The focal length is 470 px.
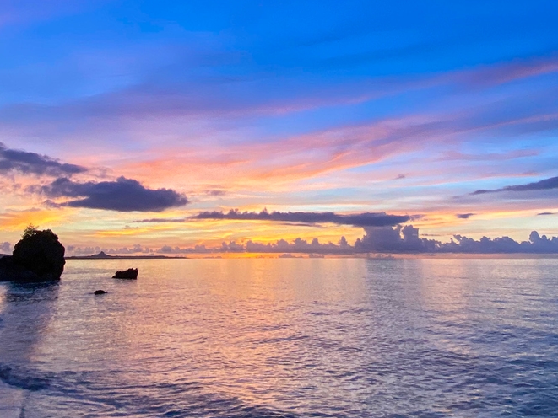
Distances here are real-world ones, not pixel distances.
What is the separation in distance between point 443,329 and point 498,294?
34813 millimetres

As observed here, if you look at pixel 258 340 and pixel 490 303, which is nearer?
pixel 258 340

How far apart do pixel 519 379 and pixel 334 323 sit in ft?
60.3

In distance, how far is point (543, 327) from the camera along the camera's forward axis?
3485 cm

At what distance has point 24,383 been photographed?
16.5 meters

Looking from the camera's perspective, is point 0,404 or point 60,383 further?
point 60,383

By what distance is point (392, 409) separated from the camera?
15.8m

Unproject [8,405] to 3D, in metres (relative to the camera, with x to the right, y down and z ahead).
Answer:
(-8.26, 6.02, 13.67)

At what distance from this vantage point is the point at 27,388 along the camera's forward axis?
15.8m

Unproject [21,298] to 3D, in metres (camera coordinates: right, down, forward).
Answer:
(-29.22, 10.21, 50.98)

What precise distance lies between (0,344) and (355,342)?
20.0 metres

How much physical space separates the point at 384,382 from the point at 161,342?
13679 millimetres

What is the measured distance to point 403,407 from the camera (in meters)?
16.1

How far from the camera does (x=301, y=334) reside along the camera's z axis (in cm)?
3191

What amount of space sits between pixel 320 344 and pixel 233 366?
26.0ft

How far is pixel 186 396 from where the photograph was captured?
16.3 m

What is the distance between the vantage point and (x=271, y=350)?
2587cm

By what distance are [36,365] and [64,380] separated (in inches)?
121

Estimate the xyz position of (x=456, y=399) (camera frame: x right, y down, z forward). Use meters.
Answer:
(6.27, 6.80, 17.13)

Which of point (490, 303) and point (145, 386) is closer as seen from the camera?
point (145, 386)

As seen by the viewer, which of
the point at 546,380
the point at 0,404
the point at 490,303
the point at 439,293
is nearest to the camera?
the point at 0,404

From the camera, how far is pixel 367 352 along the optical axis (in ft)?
83.7

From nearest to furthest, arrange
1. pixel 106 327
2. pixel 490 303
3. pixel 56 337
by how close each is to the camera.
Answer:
pixel 56 337 → pixel 106 327 → pixel 490 303
